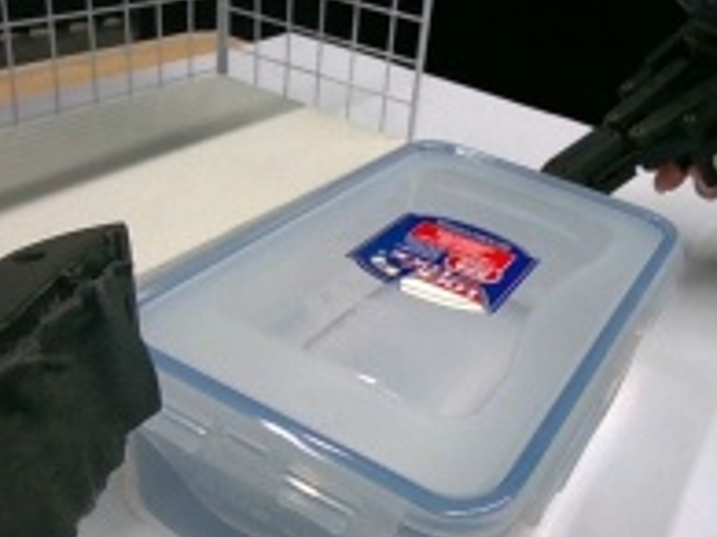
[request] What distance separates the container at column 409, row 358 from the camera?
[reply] Approximately 0.216 m.
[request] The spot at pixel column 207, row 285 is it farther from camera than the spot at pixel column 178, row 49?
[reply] no
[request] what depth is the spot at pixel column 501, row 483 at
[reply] The camera is 0.182 m from the spot at pixel column 501, row 483.
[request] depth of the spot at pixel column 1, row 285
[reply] Somewhere near 0.080 m.
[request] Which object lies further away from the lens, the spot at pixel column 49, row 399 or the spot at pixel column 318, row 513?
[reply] Probably the spot at pixel column 318, row 513.
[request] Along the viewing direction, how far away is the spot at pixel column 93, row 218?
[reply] Approximately 0.370 m.
